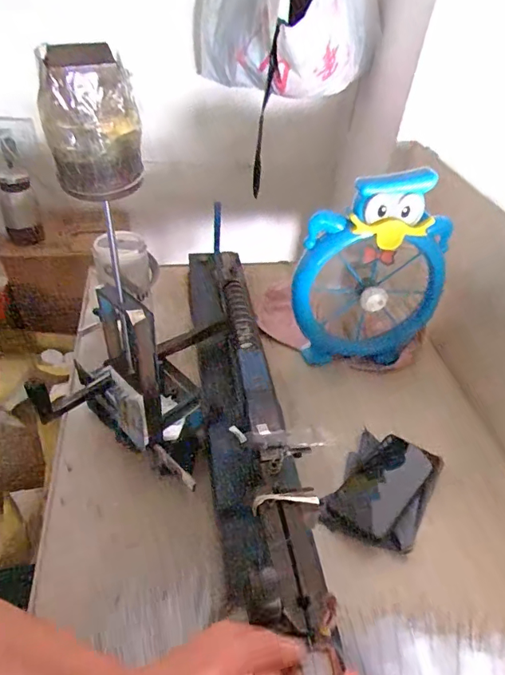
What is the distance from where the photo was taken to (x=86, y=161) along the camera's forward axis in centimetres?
30.7

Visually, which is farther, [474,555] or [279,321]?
[279,321]

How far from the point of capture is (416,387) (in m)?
0.731

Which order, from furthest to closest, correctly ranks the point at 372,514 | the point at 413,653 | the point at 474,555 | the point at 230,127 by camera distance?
the point at 230,127, the point at 474,555, the point at 372,514, the point at 413,653

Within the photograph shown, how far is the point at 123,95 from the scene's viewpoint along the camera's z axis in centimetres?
29.8

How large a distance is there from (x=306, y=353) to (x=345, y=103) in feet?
2.051

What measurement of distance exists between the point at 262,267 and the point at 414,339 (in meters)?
0.370

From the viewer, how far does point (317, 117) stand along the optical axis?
106.2 centimetres

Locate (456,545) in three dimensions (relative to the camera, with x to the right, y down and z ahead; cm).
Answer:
(27.9, 28.3, 63.3)

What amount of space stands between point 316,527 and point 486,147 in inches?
39.11

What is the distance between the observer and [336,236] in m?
0.660

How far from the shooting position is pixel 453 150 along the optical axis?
3.491ft

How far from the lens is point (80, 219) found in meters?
1.221

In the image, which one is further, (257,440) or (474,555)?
(474,555)

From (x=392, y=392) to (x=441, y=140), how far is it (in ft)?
2.025

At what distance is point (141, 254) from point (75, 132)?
0.428 metres

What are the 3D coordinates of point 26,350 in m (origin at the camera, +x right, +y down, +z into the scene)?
(-0.555, 0.032, 1.146)

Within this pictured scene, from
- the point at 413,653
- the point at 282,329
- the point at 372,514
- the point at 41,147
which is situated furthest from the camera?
the point at 41,147

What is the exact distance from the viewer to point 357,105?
3.493ft

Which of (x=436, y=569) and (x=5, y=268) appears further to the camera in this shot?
(x=5, y=268)

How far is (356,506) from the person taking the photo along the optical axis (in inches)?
22.32

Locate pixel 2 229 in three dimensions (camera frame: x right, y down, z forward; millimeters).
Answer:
(-620, -268, 1158)

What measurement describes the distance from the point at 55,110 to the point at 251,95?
0.853 metres
